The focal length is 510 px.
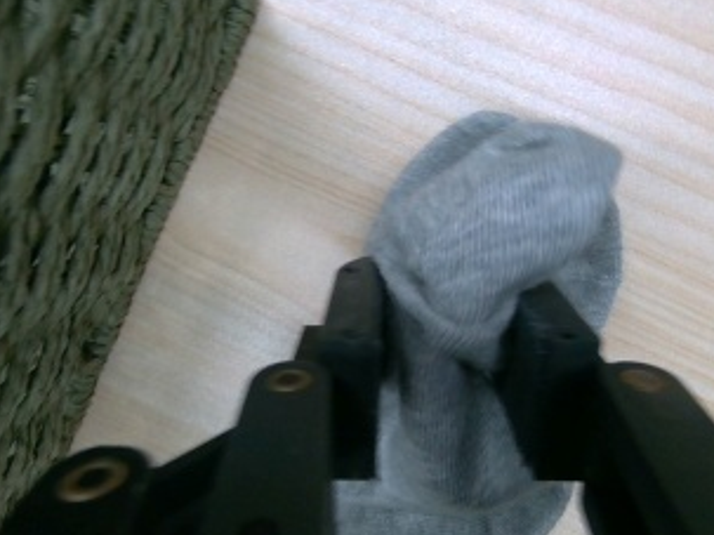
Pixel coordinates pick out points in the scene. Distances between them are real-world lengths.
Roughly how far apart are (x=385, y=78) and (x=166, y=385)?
0.361 feet

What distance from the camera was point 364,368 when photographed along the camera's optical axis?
0.078m

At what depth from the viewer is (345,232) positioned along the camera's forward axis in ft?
0.484

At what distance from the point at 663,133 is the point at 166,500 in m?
0.147

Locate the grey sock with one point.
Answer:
[505, 222]

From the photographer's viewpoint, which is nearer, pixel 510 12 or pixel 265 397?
pixel 265 397

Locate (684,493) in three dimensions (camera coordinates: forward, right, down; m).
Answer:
(0.049, 0.033, 0.023)

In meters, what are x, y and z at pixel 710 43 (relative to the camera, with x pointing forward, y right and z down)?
(0.134, 0.097, -0.062)

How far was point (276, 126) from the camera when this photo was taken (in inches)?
5.79

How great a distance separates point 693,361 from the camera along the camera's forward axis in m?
0.141

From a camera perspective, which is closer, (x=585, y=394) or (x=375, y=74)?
(x=585, y=394)

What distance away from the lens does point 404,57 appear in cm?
14.2

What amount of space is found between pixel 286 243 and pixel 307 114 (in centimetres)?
3.7

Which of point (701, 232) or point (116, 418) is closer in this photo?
point (701, 232)

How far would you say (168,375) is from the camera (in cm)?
15.6

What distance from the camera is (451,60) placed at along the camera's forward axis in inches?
5.55

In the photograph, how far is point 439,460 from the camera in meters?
0.101

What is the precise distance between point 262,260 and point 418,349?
0.072 metres
